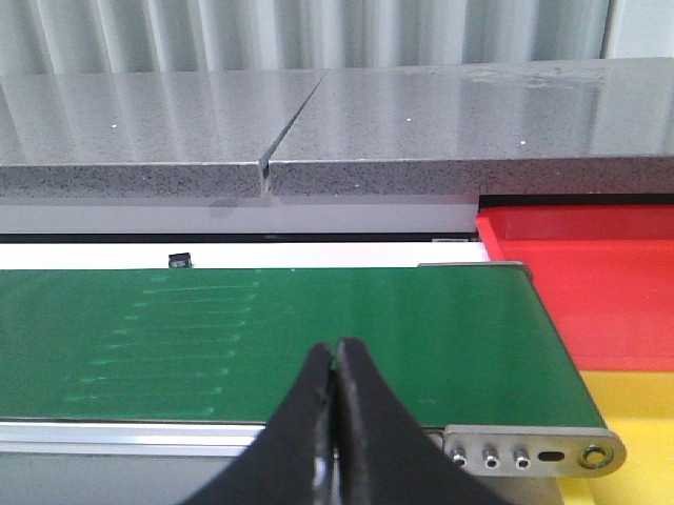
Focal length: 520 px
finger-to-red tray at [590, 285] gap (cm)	42
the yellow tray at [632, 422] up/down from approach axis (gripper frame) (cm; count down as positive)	15
